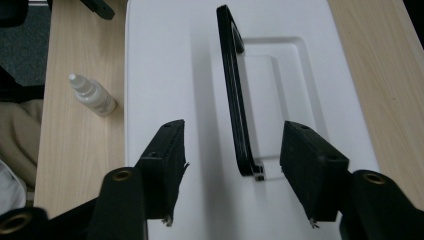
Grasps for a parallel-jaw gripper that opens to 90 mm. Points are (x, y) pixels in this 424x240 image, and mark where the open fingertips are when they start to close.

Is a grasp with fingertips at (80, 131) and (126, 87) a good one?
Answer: No

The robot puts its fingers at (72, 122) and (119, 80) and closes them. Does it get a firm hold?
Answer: No

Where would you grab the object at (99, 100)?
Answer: [[62, 111], [113, 73]]

